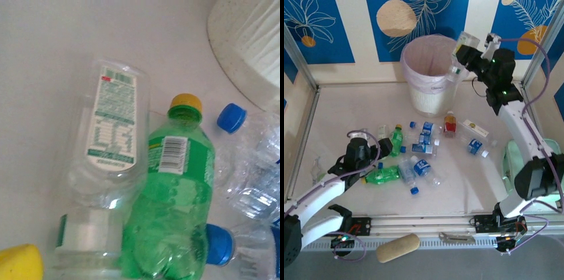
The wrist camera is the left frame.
The green bottle at pixel 174,207 lies at roughly 17.3 cm from the camera.
